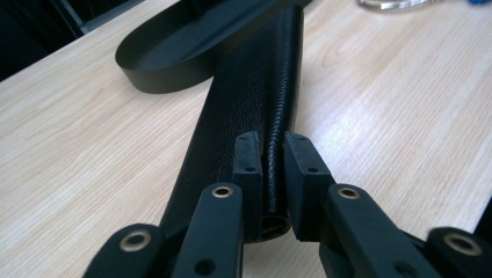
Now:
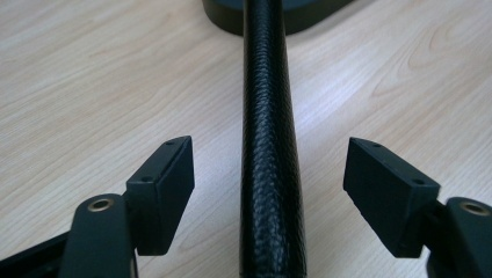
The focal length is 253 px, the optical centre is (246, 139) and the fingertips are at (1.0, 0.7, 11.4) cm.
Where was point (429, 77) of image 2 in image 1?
[323, 89]
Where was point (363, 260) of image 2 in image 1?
out of view
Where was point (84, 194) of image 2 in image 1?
out of view
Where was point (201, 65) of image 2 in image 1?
[119, 125]
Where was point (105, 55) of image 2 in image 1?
[39, 135]
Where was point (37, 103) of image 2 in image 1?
out of view
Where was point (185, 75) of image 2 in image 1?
[104, 137]
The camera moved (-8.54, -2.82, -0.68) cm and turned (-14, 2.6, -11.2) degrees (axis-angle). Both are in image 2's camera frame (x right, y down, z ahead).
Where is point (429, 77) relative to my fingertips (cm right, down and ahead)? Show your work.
Match in image 1: (323, 89)
Lens distortion: small
Corrected for the turn = (323, 89) rotated by (14, -2.6, 11.2) degrees = (331, 38)
Disparity in x = 331 - 429 = -98 px
Pixels from centre = 331 - 246 = 85 px
Depth = (focal length × move right - pixels from centre × move ahead) / disparity = (253 × (-8.54) - 85 × (-0.68)) / (-98) = (-2160.62 - (-57.8)) / (-98) = -2102.82 / (-98) = 21.5 cm
Right of the camera ≈ 15.8 cm
Down from the camera ≈ -5.3 cm
From the fingertips = (right, down, depth) - fingertips = (15.8, -5.3, 21.5) - (1.0, 0.7, 11.4) = (14.8, -6.0, 10.1) cm
Between the fingers? no
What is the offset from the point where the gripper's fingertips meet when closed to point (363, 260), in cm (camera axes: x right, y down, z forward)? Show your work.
Match in image 1: out of view, so can't triangulate
Depth ≈ 15.1 cm
Right of the camera = (x - centre x) × depth / focal length = (363 - 246) × 15.1 / 253 = 7.0 cm
Down from the camera = (y - centre y) × depth / focal length = (260 - 139) × 15.1 / 253 = 7.2 cm
From the fingertips = (right, down, depth) - fingertips = (7.0, 7.2, 15.1) - (1.0, 0.7, 11.4) = (6.0, 6.5, 3.7) cm
Between the fingers? no
